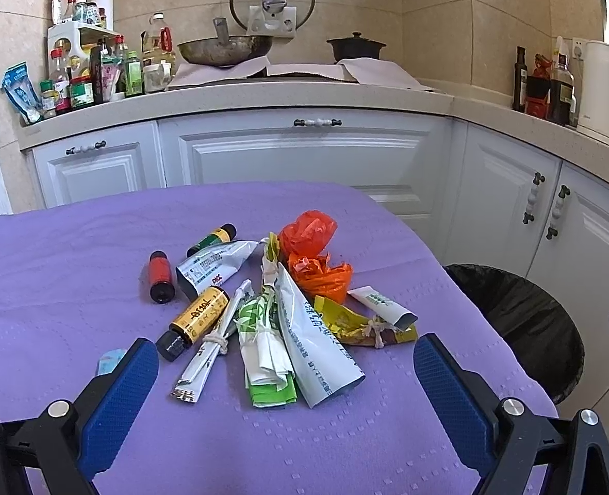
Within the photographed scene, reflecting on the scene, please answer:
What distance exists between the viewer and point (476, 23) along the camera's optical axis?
2.320ft

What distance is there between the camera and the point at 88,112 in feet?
1.928

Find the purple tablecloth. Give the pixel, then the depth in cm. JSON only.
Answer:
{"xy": [23, 278], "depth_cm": 27.5}

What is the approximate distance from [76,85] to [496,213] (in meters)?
1.138

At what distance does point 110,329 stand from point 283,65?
75.3cm

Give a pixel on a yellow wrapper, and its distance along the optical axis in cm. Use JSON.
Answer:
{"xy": [353, 328], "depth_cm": 22.8}

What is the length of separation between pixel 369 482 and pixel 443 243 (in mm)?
914

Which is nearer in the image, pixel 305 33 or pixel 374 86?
pixel 374 86

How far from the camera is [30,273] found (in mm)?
286

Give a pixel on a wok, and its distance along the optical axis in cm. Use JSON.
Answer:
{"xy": [224, 47], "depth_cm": 74.9}

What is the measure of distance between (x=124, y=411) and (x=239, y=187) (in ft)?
1.516

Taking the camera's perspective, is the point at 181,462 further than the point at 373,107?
No

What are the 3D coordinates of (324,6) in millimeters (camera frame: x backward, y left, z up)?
(-1019, -99, 987)

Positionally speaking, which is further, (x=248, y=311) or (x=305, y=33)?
(x=305, y=33)

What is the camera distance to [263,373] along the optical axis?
0.183 meters

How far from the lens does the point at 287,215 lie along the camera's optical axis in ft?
1.390

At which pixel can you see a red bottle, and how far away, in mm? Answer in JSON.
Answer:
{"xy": [160, 275], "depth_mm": 268}

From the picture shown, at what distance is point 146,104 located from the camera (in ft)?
2.033

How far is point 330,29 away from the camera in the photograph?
1.076 meters

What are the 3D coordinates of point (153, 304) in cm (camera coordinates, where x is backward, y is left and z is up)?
(-26.1, 13.6, -5.2)

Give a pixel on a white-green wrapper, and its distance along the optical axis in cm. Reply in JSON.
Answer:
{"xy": [317, 344], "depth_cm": 19.8}

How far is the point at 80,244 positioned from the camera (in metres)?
0.348

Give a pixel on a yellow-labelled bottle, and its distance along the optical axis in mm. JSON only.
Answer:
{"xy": [196, 322], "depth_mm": 222}
